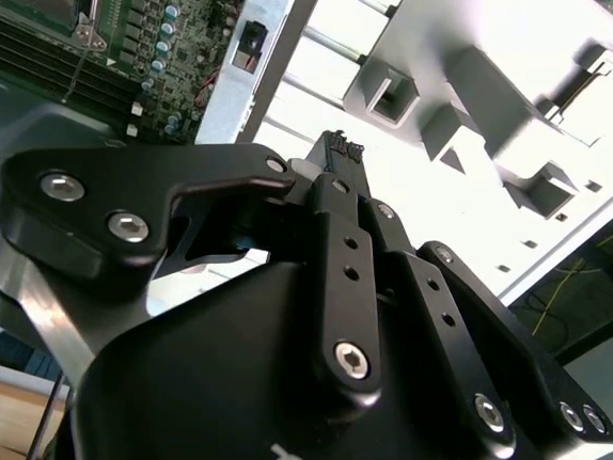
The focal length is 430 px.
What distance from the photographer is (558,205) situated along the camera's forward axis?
1.190 feet

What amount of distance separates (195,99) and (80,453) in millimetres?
324

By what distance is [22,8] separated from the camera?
302mm

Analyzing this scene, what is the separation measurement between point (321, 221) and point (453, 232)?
1.199 ft

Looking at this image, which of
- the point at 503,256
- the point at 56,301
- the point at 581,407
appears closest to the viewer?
the point at 56,301

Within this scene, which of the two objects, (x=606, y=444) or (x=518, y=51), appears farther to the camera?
(x=518, y=51)

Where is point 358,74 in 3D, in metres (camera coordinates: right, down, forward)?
(0.042, -0.125, 0.342)

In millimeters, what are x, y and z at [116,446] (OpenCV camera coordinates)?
(-23, 26, 50)

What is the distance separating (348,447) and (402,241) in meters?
0.069

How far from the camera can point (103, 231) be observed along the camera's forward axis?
0.232 ft

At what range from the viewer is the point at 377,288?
0.367 ft

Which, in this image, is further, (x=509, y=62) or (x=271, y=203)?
(x=509, y=62)

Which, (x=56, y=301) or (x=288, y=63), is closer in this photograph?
(x=56, y=301)

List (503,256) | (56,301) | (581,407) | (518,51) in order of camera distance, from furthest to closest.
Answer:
(503,256) → (518,51) → (581,407) → (56,301)

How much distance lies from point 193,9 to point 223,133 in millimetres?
160

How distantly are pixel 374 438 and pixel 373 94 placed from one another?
0.284m

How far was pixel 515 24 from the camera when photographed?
31.1 cm

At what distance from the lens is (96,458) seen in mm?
49

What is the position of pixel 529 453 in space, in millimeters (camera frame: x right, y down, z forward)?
(44, 44, 82)

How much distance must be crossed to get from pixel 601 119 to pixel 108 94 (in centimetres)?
39.4

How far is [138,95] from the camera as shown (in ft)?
1.101

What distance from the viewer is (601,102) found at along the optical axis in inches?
12.92

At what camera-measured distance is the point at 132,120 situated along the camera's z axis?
13.44 inches
